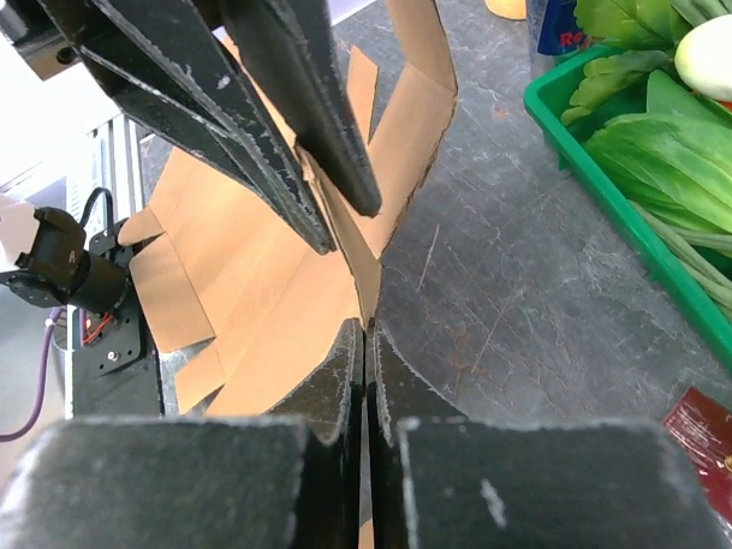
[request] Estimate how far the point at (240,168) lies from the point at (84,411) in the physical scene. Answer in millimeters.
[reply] 503 millimeters
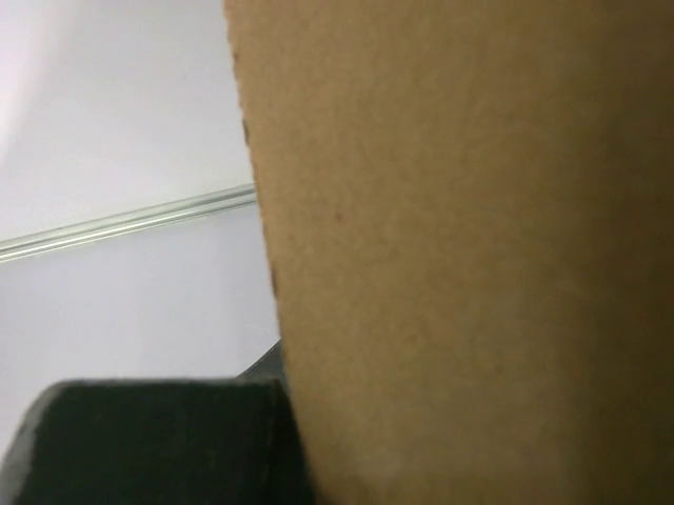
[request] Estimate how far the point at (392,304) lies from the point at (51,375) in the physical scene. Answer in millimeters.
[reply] 863 millimeters
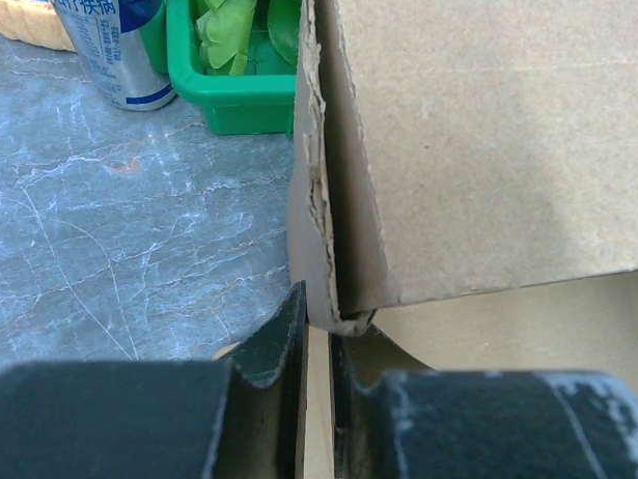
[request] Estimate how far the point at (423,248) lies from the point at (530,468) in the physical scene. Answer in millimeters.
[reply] 46 millimeters
